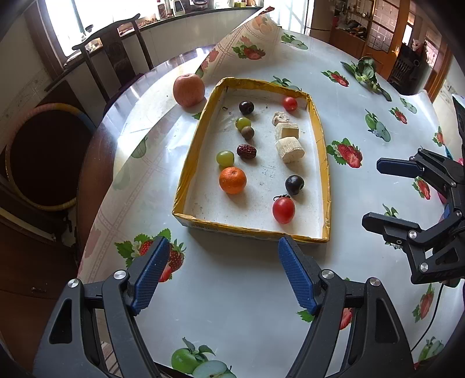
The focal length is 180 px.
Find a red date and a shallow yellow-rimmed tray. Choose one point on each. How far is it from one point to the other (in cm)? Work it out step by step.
Red date: pixel (246, 151), depth ≈ 25.9 cm
Shallow yellow-rimmed tray: pixel (190, 163), depth ≈ 23.0 cm
Difference in the image plane ≈ 8.0 cm
Depth difference = 25.9 − 23.0 = 2.9 cm
Straight-line distance = √(difference in the image plane² + depth difference²) = √(8.0² + 2.9²) = 8.5 cm
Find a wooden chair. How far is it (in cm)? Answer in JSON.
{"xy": [113, 58], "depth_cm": 70.3}
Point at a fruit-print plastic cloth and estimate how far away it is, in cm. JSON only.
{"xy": [232, 305], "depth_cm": 18.5}
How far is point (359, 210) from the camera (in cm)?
22.1
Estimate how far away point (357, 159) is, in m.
0.27
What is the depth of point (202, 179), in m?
0.26
